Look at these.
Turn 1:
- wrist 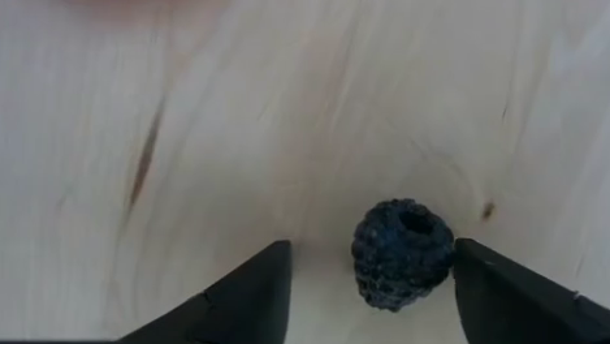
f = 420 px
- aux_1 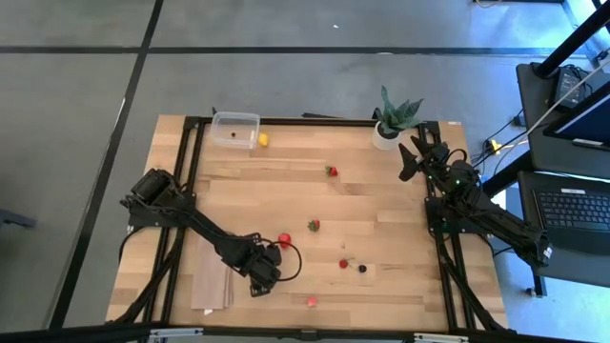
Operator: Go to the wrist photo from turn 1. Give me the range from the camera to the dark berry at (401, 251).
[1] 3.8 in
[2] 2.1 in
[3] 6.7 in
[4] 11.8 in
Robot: [1] 3.8 in
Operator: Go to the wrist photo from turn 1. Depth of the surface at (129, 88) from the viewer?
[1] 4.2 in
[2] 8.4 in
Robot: [1] 4.2 in
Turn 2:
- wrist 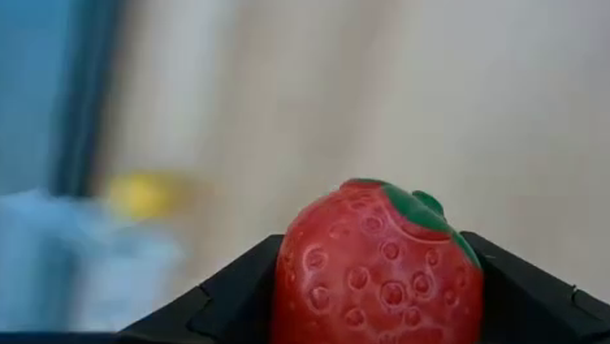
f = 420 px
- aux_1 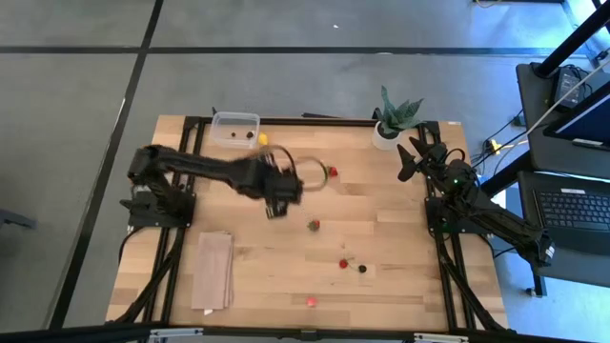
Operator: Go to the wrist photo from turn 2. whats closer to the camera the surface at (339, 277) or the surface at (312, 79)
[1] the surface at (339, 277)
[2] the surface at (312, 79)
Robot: [1] the surface at (339, 277)
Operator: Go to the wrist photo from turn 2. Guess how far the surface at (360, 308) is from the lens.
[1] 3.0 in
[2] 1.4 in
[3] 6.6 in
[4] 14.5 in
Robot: [1] 3.0 in
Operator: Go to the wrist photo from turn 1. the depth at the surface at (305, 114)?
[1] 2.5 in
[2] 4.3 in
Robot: [2] 4.3 in
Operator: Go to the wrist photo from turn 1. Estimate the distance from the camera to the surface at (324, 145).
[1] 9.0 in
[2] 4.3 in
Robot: [2] 4.3 in
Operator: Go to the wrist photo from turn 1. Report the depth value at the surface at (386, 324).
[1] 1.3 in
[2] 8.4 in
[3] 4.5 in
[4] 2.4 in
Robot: [3] 4.5 in
